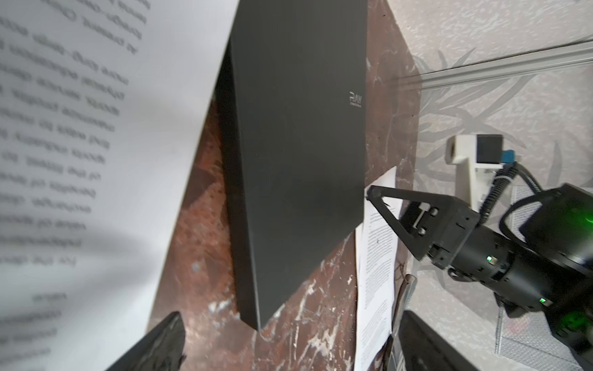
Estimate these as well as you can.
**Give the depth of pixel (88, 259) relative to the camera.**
9.1 cm

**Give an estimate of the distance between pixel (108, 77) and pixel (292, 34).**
12.4 cm

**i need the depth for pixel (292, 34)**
17.2 cm

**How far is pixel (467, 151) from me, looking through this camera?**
26.1 cm

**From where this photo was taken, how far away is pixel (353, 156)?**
28.7 cm

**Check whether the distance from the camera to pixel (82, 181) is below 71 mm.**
No

